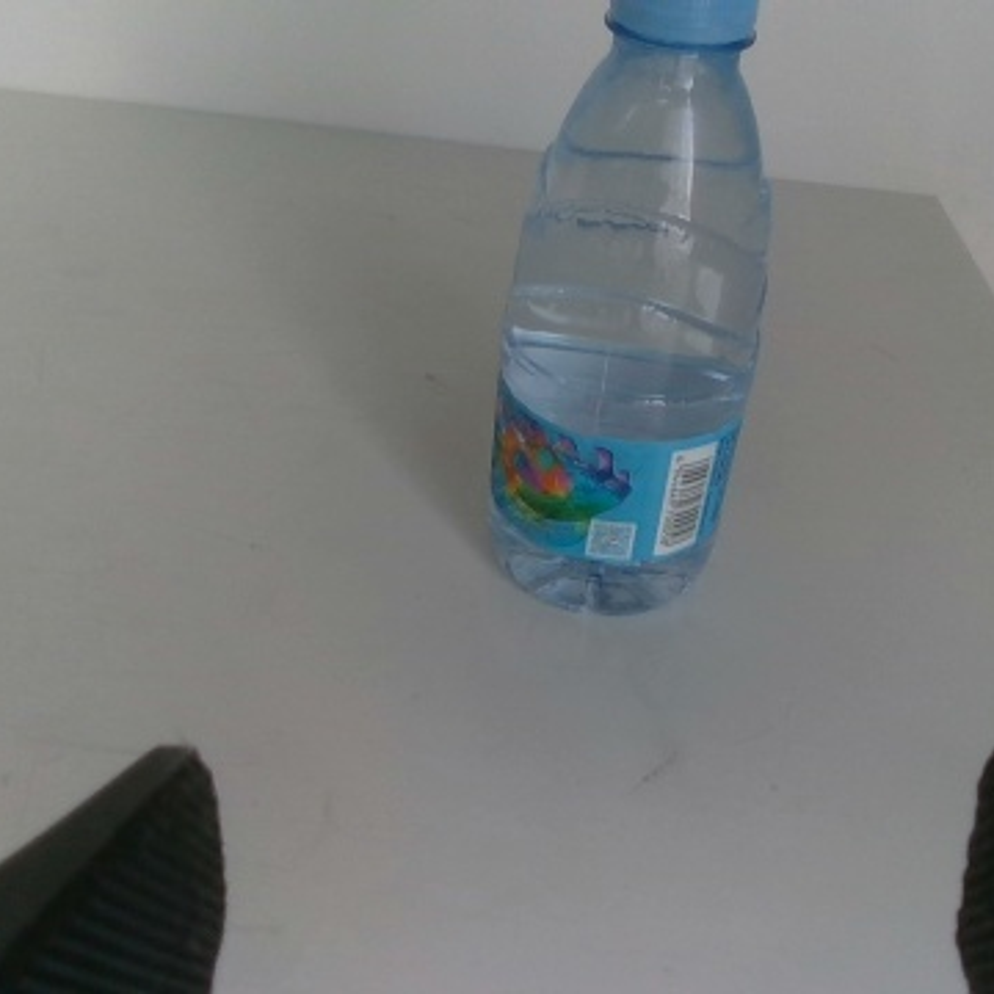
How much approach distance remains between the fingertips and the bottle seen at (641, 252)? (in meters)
About 0.183 m.

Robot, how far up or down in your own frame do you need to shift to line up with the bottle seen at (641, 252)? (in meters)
Up: 0.024 m.

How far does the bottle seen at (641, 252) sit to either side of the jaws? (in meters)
Right: 0.017 m.

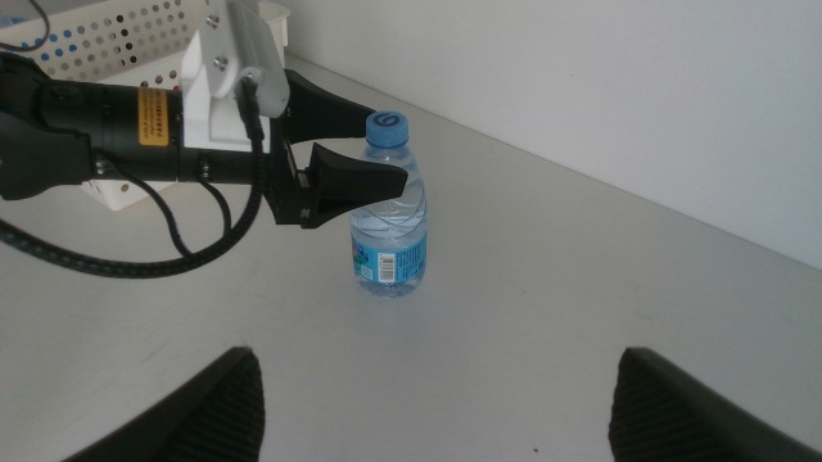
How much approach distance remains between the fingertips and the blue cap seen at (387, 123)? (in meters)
About 0.327 m.

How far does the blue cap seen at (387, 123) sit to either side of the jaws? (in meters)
Left: 0.025 m.

